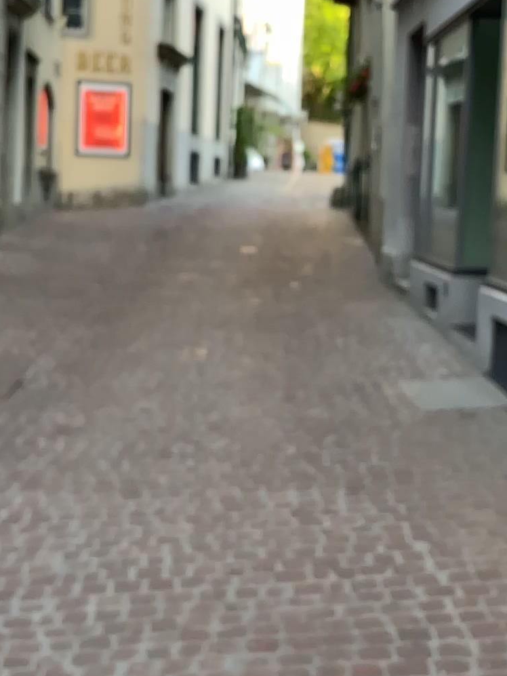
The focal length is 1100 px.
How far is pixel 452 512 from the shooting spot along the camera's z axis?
430 centimetres

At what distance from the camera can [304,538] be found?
13.4 ft

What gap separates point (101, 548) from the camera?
4.09m

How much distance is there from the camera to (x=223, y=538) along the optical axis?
4139mm

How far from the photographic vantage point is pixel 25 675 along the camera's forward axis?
3.14 meters
